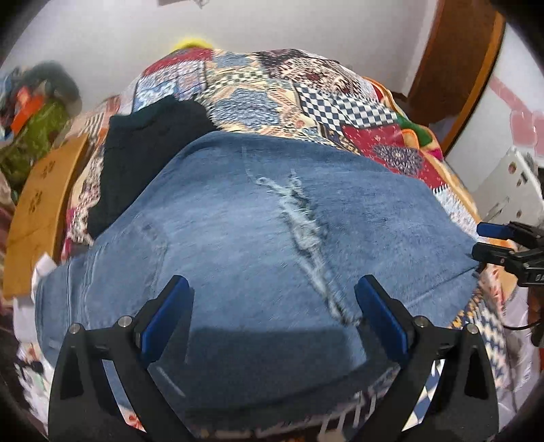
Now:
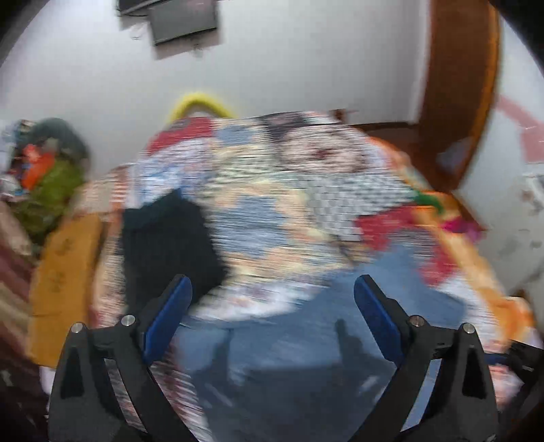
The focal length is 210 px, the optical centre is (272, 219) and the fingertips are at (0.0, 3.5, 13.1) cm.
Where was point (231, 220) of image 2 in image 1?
[227, 104]
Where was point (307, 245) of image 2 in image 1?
[298, 127]
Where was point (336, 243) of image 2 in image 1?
[324, 130]
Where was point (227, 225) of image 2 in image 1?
[224, 108]
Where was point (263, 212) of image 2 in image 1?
[259, 100]
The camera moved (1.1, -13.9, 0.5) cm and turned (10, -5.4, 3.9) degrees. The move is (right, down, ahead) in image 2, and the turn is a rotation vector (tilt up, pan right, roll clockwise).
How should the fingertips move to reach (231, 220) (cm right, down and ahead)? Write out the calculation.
Same point in image 1: (227, 104)
Lens distortion: too large to triangulate
Estimated depth ≈ 35.3 cm
Right of the camera ≈ -7.1 cm
Down from the camera ≈ 0.2 cm
From the fingertips = (right, down, depth) − fingertips = (-7.1, 0.2, 35.3) − (0.0, 3.5, 13.1) = (-7.1, -3.3, 22.2) cm
Between the fingers? no
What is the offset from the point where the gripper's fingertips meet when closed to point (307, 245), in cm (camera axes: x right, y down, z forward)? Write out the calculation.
Same point in image 1: (298, 127)
Lens distortion: too large to triangulate
Estimated depth ≈ 33.2 cm
Right of the camera ≈ 5.7 cm
Down from the camera ≈ 4.1 cm
From the fingertips = (right, down, depth) − fingertips = (5.7, 4.1, 33.2) − (0.0, 3.5, 13.1) = (5.7, 0.6, 20.1) cm
Between the fingers? no
